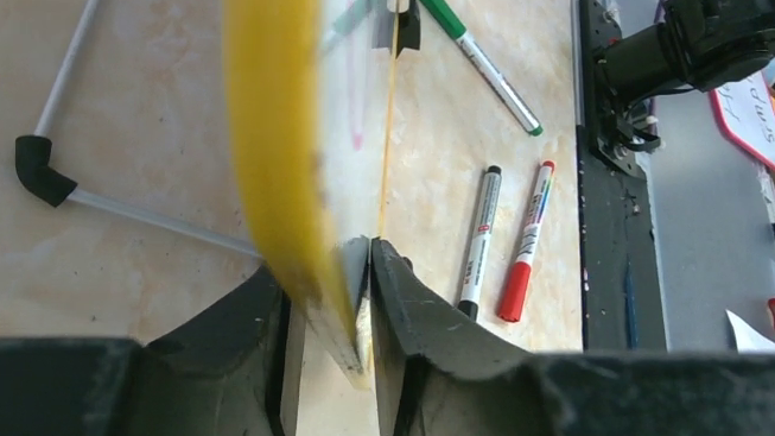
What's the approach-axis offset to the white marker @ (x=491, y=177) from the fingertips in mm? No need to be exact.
139 millimeters
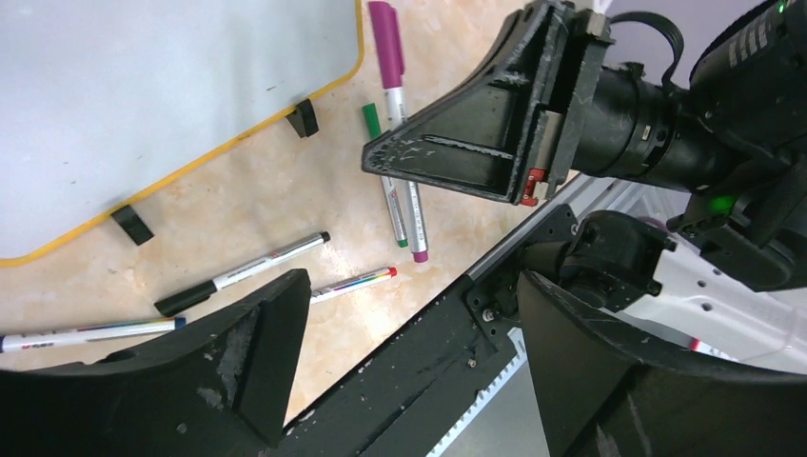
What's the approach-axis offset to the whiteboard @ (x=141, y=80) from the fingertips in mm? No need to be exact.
140 millimeters
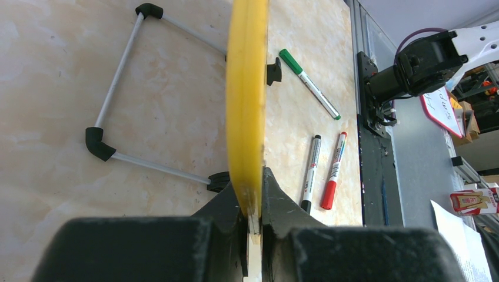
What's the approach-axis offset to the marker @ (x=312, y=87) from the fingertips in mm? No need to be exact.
228 millimeters
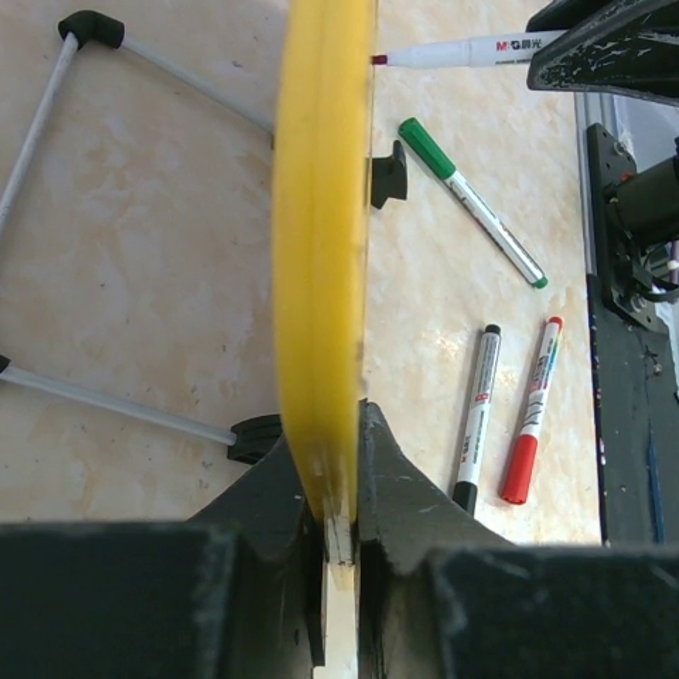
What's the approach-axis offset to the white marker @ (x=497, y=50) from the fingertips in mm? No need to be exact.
132 millimeters
